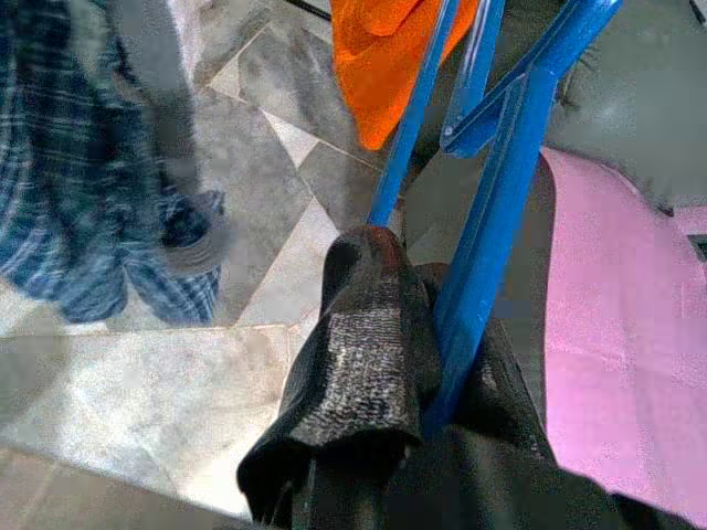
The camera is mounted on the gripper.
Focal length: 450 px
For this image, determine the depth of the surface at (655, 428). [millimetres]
518

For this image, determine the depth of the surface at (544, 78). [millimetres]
84

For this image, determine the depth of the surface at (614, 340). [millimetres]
527

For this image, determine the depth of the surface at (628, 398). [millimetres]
510

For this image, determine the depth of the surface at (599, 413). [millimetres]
477

